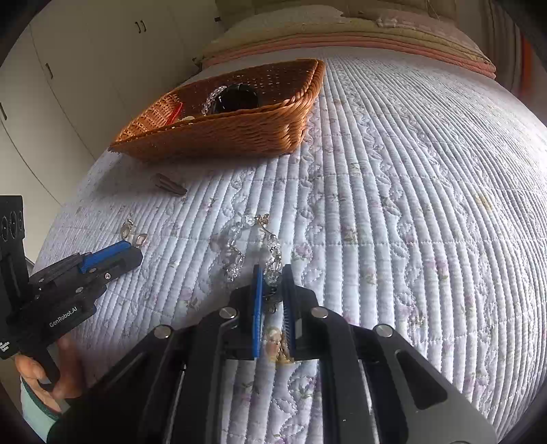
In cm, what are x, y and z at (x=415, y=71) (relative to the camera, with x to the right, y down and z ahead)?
(39.7, -42.0, 36.7)

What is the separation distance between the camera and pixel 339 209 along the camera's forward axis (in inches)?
5.90

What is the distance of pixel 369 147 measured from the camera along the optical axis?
0.185 meters

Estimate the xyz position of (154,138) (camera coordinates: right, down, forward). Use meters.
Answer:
(-0.122, -0.087, 0.181)

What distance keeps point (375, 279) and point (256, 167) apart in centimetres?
14.8

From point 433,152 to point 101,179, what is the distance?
1.740 feet

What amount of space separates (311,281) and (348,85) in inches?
13.99

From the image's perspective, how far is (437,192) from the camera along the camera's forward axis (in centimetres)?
13.7

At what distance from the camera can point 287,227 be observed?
0.151m

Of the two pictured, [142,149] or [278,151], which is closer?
[278,151]

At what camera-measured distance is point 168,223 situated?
181mm

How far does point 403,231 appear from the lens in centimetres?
12.6

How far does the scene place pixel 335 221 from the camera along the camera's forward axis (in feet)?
0.476

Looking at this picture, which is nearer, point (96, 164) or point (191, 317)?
point (191, 317)

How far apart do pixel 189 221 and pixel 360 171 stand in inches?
6.13

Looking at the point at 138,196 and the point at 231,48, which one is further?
the point at 231,48

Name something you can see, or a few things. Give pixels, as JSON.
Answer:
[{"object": "crystal bead bracelet", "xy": [253, 246]}]

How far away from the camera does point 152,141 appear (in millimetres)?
186
